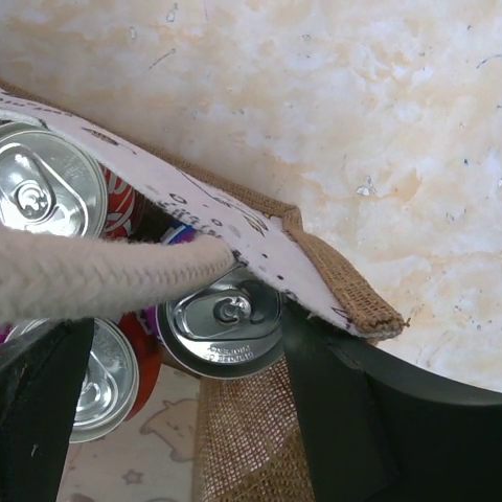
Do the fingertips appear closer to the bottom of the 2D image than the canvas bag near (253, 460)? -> No.
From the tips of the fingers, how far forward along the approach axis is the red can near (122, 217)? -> Estimated 1.2 inches.
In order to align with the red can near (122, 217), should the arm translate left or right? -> Left.
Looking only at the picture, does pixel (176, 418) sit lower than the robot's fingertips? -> Yes.
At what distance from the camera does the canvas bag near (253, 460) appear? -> 5.9 inches.
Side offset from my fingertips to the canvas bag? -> From here, 0.9 inches to the right.
